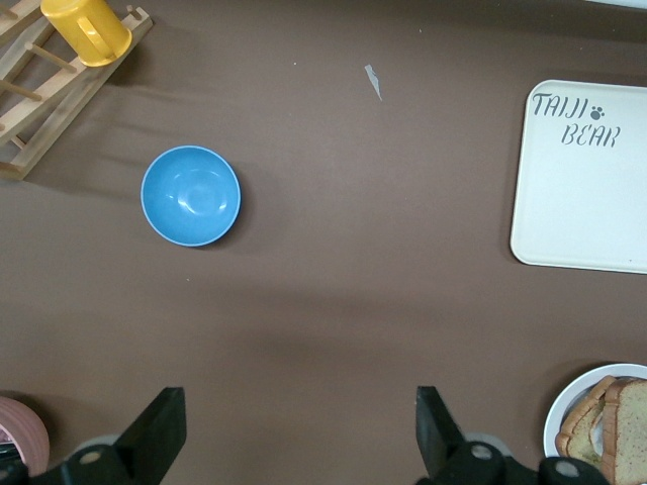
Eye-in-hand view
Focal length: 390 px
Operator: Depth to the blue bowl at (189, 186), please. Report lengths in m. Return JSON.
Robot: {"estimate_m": 0.555}
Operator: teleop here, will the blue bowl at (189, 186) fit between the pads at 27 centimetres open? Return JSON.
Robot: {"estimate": true}
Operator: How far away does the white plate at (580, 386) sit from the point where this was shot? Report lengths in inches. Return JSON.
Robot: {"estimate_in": 22.2}
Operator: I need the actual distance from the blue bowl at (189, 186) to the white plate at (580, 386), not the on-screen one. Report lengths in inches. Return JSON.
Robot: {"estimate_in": 24.9}
